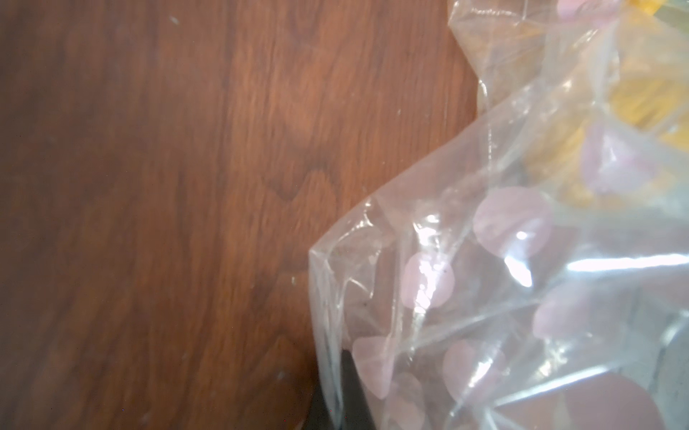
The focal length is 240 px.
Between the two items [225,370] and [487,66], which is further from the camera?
[487,66]

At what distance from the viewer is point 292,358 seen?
0.09 metres

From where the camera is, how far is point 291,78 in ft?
0.25

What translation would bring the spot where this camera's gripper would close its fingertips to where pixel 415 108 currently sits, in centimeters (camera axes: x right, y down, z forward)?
(3.2, -9.5, 0.6)

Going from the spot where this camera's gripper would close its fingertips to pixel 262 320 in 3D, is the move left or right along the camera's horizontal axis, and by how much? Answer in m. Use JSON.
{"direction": "left", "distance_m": 0.025}

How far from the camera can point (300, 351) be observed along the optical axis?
0.283 ft

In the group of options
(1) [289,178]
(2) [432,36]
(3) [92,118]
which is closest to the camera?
(3) [92,118]

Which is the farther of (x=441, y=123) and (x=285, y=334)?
(x=441, y=123)

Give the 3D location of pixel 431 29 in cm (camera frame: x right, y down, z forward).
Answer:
(3.9, -7.5, 10.1)

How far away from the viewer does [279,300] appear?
8.0 cm

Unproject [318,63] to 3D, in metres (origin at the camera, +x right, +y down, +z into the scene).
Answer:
(-0.007, -0.048, 0.079)

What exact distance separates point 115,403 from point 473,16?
0.18m

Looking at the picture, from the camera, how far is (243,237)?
0.07m

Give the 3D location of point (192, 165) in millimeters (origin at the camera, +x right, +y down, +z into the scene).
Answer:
(-39, -14, 64)

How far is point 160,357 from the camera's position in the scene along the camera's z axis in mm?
65

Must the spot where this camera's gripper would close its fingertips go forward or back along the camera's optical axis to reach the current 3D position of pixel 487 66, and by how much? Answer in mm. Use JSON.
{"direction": "forward", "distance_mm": 21}

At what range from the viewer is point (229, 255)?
0.232 feet

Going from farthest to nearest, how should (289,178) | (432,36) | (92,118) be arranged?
1. (432,36)
2. (289,178)
3. (92,118)

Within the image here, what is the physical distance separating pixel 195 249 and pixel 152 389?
0.120 ft

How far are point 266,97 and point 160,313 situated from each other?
0.06 metres

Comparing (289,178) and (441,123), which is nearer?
(289,178)

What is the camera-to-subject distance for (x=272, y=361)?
8.1 centimetres

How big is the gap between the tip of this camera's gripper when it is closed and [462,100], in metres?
0.12

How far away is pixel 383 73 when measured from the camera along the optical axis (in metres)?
0.09

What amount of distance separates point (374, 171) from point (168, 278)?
0.07m

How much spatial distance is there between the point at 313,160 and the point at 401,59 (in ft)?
0.18

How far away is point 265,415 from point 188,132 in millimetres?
87
